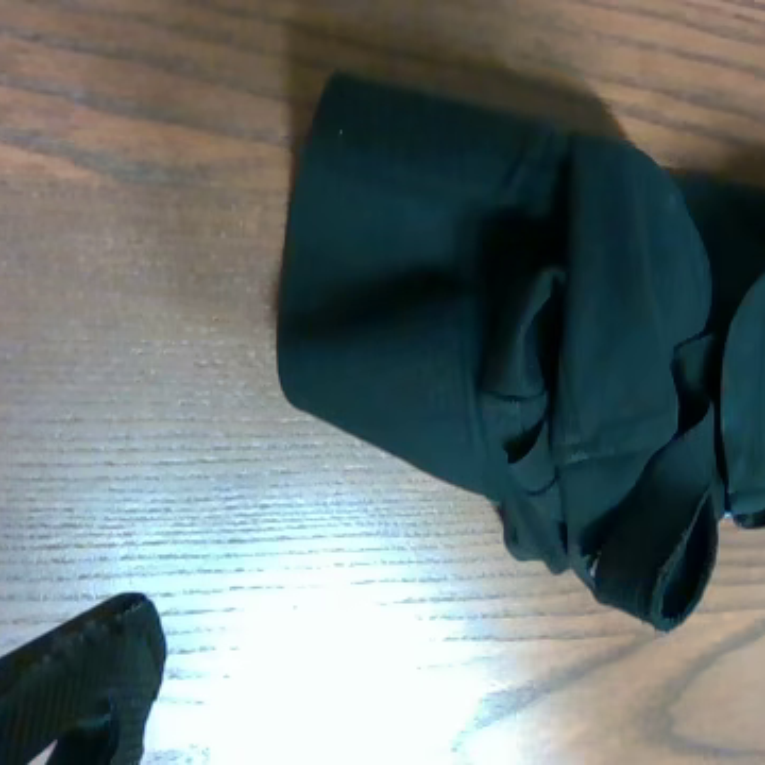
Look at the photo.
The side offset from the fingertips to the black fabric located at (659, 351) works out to 5.4 centimeters to the right.
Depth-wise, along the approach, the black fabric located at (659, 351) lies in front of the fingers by 12.4 centimeters.
